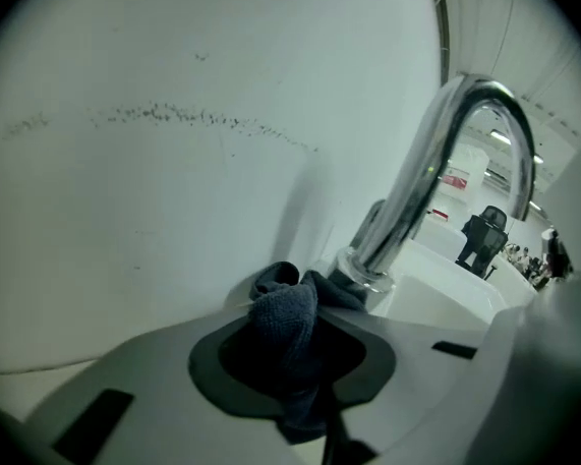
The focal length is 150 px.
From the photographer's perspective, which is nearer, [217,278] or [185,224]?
[185,224]

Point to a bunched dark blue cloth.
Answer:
(286, 320)

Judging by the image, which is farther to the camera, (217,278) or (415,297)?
(415,297)

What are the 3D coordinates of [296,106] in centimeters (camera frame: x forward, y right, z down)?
(7.9, 0.4, -7.9)

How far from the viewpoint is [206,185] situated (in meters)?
0.070

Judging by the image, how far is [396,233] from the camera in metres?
0.073

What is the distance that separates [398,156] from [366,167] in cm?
22.0

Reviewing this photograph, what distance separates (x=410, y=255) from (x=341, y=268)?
45.1cm

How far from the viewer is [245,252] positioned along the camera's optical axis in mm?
113

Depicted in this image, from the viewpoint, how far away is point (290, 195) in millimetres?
117

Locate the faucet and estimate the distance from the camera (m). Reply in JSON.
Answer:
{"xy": [419, 172], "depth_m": 0.061}

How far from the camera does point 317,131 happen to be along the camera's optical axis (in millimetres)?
103

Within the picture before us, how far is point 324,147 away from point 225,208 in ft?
0.305

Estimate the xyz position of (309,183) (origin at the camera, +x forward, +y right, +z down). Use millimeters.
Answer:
(126, 17, -42)

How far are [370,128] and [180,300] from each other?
0.263 m

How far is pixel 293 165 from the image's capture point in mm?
104

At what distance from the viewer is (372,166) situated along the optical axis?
0.707ft

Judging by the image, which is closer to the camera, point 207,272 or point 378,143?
point 207,272

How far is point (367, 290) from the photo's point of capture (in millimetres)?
88
